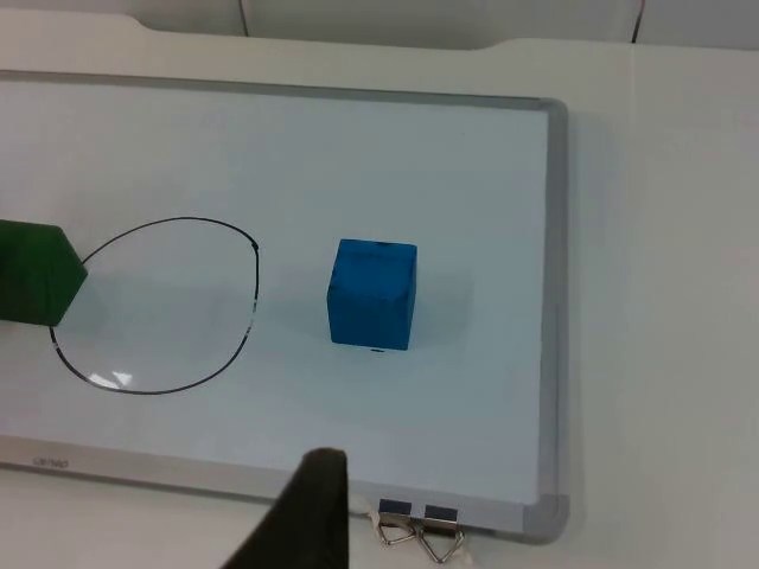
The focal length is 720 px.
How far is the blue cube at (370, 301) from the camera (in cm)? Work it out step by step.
True size ≈ 6.8 cm
Endpoints: (367, 346), (375, 242)
Apparent size = √((375 - 367)² + (346 - 242)²) = 104 px
Distance = focal length · true size / apparent size = 720 · 6.8 / 104 = 47.1 cm
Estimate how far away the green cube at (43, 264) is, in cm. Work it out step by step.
True size ≈ 6.8 cm
Endpoints: (43, 225), (43, 324)
Apparent size = 324 - 225 = 99 px
Distance = focal length · true size / apparent size = 720 · 6.8 / 99 = 49.5 cm
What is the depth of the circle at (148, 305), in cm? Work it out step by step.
True size ≈ 13.1 cm
Endpoints: (70, 305), (256, 305)
Apparent size = 256 - 70 = 186 px
Distance = focal length · true size / apparent size = 720 · 13.1 / 186 = 50.7 cm
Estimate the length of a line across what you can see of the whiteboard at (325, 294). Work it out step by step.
True size ≈ 32.5 cm
Endpoints: (83, 286), (544, 303)
Apparent size = √((544 - 83)² + (303 - 286)²) = 461 px
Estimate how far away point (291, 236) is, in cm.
54.3
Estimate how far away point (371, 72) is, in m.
0.688
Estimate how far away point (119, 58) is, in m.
0.725
